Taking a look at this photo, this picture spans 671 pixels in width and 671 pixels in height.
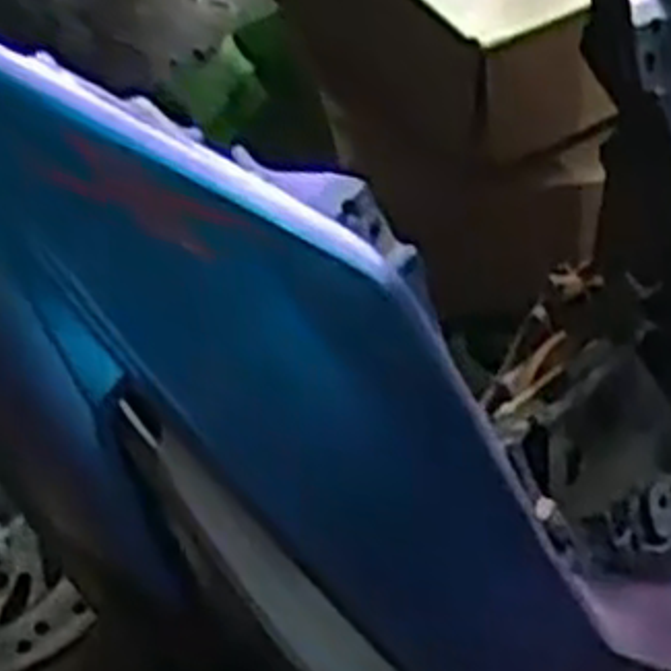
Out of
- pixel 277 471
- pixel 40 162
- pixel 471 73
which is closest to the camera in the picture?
pixel 40 162

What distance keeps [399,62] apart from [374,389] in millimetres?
378

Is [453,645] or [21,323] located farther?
[453,645]

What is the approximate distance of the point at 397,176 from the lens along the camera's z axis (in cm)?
94.8

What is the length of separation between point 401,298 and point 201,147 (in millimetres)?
85

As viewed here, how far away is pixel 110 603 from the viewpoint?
59.5cm

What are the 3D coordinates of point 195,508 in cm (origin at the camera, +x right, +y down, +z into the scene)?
(-5.0, 6.2, 56.2)

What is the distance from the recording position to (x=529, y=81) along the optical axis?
844 mm

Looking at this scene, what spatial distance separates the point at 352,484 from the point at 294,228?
0.343ft

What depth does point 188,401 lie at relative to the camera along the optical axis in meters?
0.541

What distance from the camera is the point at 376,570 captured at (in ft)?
1.933

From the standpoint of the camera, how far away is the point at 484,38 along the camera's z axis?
0.833 m

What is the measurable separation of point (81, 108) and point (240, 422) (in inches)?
4.74

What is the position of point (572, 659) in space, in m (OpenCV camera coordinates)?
(0.097, 0.133, 0.629)

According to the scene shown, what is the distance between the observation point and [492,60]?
33.20 inches

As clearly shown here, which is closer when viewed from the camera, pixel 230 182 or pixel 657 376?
pixel 230 182

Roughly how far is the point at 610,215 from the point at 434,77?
0.443 ft

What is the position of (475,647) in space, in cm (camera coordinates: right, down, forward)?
(5.5, 12.3, 60.7)

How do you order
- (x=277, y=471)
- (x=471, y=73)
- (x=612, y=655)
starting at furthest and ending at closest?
1. (x=471, y=73)
2. (x=612, y=655)
3. (x=277, y=471)

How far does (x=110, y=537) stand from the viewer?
577 millimetres

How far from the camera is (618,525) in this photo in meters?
0.642

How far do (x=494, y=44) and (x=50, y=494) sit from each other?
38.6cm

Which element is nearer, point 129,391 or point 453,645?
point 129,391
